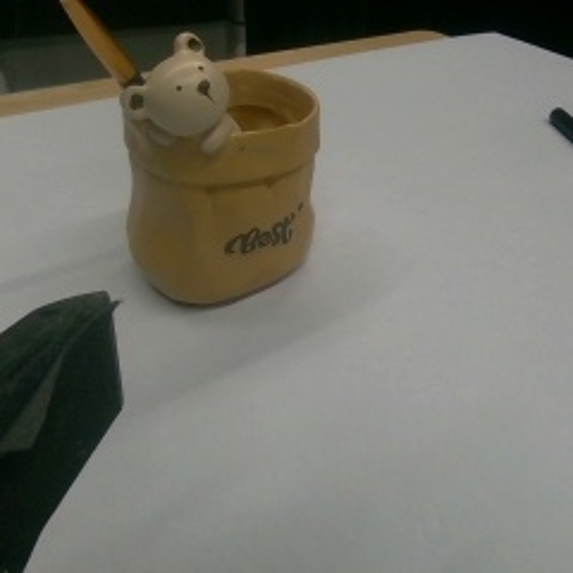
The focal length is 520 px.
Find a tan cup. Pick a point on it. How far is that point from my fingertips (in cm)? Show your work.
Where the fingertips would meet: at (363, 317), depth ~ 11.2 cm
Tan cup: at (220, 213), depth ~ 19.5 cm
Ahead = object depth - fingertip depth = 19.5 - 11.2 = 8.3 cm
Right of the fingertips ~ -4.6 cm
Down from the fingertips ~ -3.4 cm
Total distance = sqrt(ahead**2 + right**2 + down**2) = sqrt(8.3**2 + (-4.6)**2 + (-3.4)**2) = 10.1 cm
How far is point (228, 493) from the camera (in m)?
0.16
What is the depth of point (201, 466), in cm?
16.8
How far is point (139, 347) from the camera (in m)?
0.20
